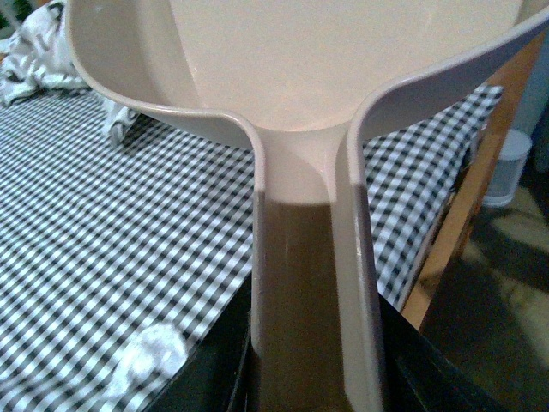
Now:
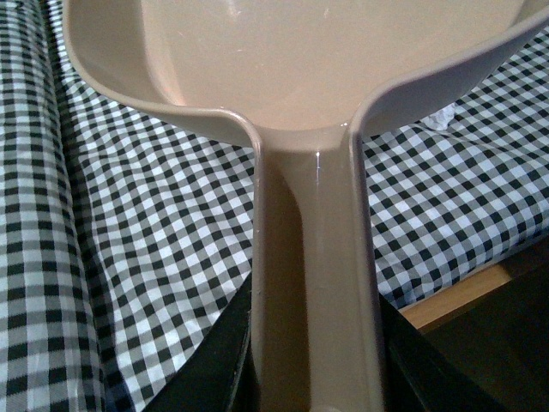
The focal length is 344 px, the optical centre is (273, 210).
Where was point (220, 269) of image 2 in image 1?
hidden
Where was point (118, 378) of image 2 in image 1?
out of view
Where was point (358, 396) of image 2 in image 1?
on the gripper
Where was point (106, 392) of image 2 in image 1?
out of view
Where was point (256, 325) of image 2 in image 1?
on the gripper
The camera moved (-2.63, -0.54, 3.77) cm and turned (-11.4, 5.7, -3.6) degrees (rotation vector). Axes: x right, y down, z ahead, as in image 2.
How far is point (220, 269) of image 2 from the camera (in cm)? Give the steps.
Same point in image 1: hidden, so can't triangulate
Depth ≈ 32.0 cm
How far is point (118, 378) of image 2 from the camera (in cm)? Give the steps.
Same point in image 1: out of view, so can't triangulate
Depth ≈ 27.3 cm
